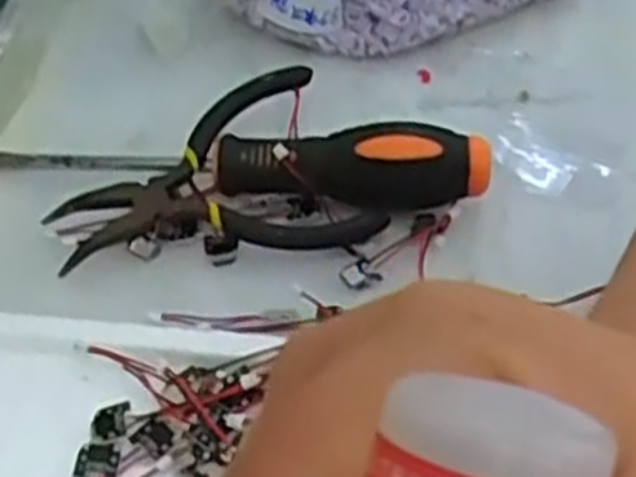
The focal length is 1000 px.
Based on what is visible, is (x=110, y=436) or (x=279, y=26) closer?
(x=110, y=436)

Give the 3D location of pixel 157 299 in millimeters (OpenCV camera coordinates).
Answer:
(-58, 22, 366)

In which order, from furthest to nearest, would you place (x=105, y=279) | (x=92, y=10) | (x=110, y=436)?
(x=92, y=10)
(x=105, y=279)
(x=110, y=436)

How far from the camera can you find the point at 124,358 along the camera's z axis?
0.320 metres

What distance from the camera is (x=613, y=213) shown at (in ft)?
1.303

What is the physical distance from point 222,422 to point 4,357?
7.6 cm

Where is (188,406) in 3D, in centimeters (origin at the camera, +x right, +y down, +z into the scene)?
(-3.9, 5.1, 30.6)

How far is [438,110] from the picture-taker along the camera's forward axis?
1.449 ft

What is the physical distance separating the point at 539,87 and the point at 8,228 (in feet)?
0.761

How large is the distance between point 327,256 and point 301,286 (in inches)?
0.67

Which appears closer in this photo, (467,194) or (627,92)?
(467,194)

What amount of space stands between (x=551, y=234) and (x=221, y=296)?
5.20 inches

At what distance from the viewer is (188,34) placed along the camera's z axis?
45.8cm

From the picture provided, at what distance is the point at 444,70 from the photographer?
45.2 centimetres

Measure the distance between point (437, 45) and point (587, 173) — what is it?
9.9 cm

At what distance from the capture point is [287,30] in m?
0.453

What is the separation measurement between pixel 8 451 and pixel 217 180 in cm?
13.3

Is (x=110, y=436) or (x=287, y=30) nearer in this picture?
(x=110, y=436)

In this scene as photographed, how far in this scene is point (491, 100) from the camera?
442 millimetres

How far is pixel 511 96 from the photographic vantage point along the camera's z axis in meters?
0.443

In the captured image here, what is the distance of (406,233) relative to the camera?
38.3 centimetres

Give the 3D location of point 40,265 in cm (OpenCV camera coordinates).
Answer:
(-10.0, 1.0, 37.2)

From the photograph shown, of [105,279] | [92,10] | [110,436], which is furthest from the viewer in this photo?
[92,10]
